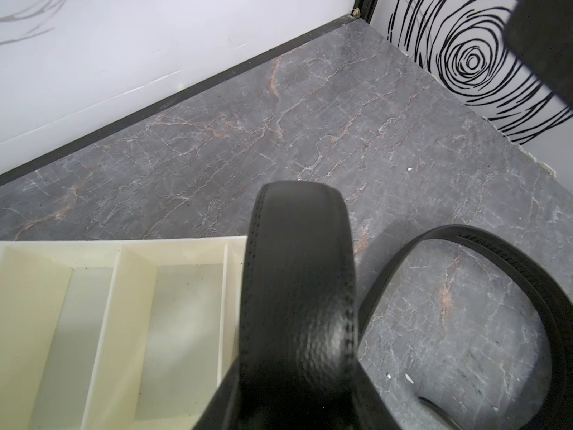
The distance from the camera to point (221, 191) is 10.5 in.
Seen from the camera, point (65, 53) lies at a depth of 9.7 in.
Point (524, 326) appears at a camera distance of 9.5 in.
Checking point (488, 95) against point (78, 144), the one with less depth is point (78, 144).
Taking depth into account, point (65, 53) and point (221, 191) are 7.7 in apart.
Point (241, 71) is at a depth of 13.7 in.
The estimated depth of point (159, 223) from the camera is 9.8 in.
